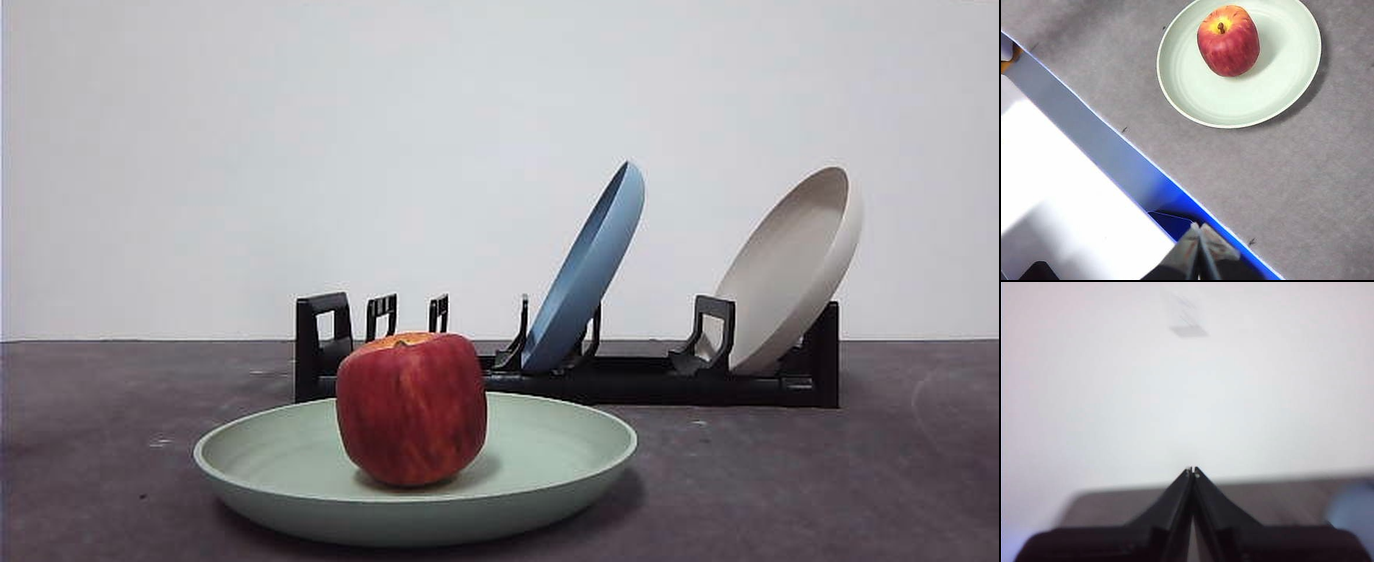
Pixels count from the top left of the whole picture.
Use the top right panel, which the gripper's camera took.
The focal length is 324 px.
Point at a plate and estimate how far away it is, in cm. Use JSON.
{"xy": [1281, 80], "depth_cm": 39.7}
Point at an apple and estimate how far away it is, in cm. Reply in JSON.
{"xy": [1228, 40], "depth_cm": 35.8}
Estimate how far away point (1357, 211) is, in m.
0.34
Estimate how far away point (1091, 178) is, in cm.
42.1
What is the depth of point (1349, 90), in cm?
38.0
